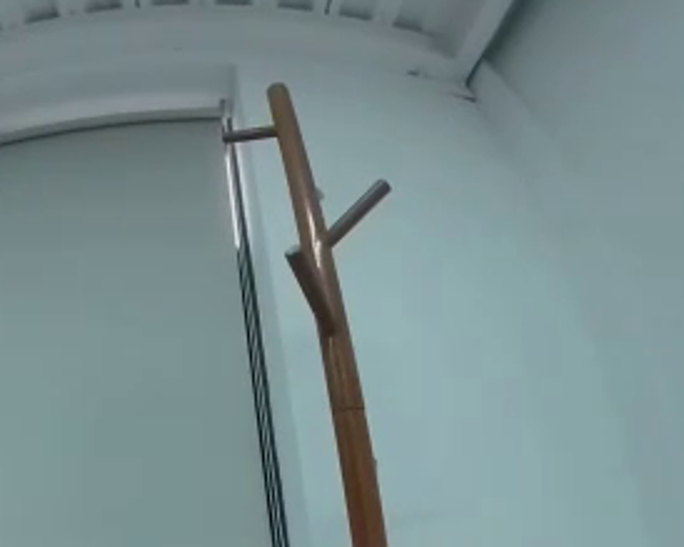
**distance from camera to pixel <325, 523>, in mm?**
~543 millimetres.

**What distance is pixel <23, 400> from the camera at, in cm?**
~68 centimetres.

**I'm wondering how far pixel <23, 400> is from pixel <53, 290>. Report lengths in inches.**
~12 inches.

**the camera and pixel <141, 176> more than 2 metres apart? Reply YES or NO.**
NO.

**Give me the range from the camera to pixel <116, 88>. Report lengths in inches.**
~43 inches.

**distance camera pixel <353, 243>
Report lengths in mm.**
~880 millimetres.

